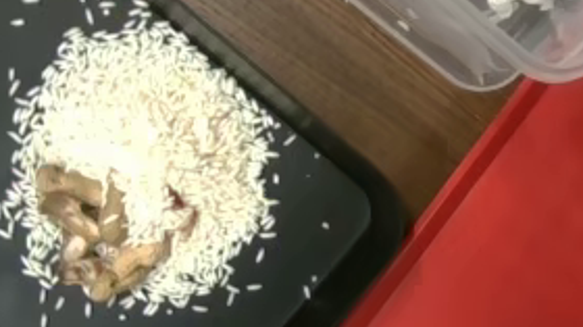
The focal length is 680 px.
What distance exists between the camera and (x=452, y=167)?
11.93 inches

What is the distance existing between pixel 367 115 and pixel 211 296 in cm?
10.6

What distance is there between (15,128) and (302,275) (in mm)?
135

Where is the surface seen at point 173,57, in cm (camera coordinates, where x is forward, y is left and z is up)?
(30.5, 4.8, 4.4)

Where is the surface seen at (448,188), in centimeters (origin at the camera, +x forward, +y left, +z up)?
(29.1, -6.9, -1.1)

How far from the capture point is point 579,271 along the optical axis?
29.9 cm

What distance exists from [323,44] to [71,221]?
5.17 inches

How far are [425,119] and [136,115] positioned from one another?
124mm

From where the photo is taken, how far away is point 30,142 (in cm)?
30.9

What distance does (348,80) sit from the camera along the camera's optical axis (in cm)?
30.4

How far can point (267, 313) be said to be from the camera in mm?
307

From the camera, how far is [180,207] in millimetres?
306

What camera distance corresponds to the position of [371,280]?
0.297 metres

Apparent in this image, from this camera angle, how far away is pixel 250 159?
304 mm

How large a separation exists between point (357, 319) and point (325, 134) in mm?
84

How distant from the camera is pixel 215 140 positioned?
30.4 centimetres

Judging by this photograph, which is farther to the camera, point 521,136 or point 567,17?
point 521,136

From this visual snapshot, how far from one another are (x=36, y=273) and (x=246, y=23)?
141mm

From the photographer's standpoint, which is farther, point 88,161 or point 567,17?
point 88,161

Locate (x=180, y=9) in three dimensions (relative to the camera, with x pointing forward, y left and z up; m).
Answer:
(0.305, 0.045, 0.064)

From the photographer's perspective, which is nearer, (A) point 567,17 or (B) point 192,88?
(A) point 567,17
